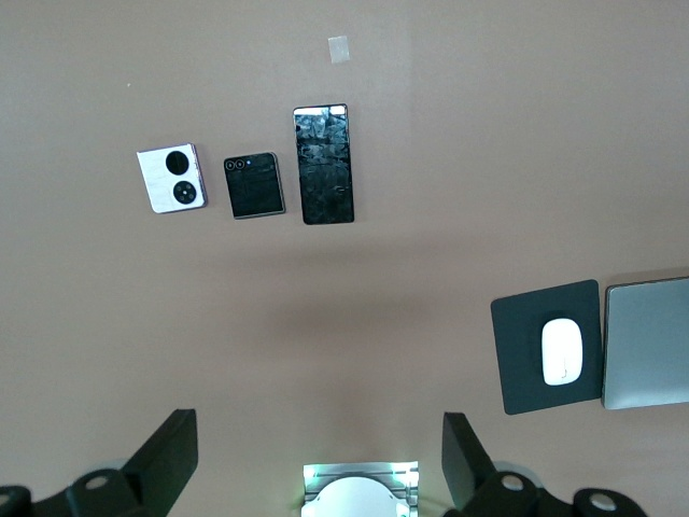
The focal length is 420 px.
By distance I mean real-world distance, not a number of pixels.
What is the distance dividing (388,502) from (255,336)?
352 millimetres

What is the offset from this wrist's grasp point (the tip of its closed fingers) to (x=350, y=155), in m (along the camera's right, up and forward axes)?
(0.014, 0.207, 0.400)

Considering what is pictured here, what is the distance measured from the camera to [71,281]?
61.9 cm

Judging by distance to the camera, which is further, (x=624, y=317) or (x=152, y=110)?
(x=624, y=317)

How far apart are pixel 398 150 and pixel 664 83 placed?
1.170 ft

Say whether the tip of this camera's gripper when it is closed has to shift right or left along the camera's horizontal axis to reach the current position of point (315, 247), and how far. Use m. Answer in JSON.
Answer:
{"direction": "left", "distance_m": 0.036}

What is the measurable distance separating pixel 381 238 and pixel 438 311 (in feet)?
0.470

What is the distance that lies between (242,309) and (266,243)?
0.110 meters

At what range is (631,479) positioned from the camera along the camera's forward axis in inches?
28.11

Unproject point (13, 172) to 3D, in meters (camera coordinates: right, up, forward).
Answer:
(-0.466, 0.126, 0.576)

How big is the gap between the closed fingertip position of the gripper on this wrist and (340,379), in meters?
0.513

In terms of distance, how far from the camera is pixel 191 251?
1.993 feet

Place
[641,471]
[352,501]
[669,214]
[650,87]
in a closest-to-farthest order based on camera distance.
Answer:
[650,87]
[669,214]
[352,501]
[641,471]

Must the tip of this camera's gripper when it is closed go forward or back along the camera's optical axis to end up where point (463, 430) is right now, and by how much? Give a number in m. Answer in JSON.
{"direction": "back", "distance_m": 0.033}

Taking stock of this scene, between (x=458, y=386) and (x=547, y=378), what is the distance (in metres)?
0.136

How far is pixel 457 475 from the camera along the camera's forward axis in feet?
0.428

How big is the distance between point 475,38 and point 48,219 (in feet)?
2.088

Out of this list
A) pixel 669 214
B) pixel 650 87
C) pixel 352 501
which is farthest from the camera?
pixel 352 501

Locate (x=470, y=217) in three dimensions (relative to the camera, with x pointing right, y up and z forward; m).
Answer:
(0.175, 0.066, 0.592)

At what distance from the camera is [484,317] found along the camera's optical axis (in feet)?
2.076

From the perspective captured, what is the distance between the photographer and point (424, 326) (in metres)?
0.637

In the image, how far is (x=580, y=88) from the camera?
54.5cm

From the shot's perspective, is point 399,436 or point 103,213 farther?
point 399,436

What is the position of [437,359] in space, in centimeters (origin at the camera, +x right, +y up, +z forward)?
(14.0, -15.0, 65.2)

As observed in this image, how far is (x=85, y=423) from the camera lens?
2.255 ft

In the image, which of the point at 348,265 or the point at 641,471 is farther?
the point at 641,471

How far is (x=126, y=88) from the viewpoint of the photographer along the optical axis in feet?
1.796
